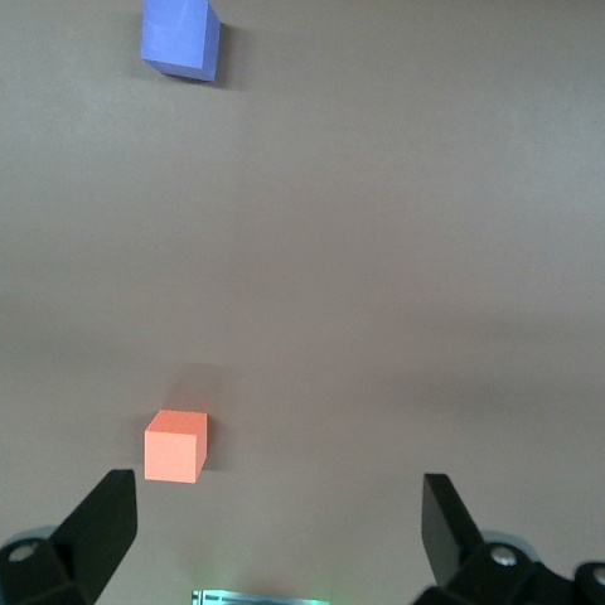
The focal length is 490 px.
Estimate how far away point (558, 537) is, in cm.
65.8
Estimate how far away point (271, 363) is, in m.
0.60
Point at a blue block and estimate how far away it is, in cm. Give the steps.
Location: (179, 28)
Endpoints: (143, 37), (218, 41)
Apparent size = √((218 − 143)² + (41 − 37)²) = 75 px
Physical size ≈ 7.4 cm
Depth = focal length × physical size ÷ apparent size = 490 × 7.4 ÷ 75 = 48.3 cm
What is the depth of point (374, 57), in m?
0.52
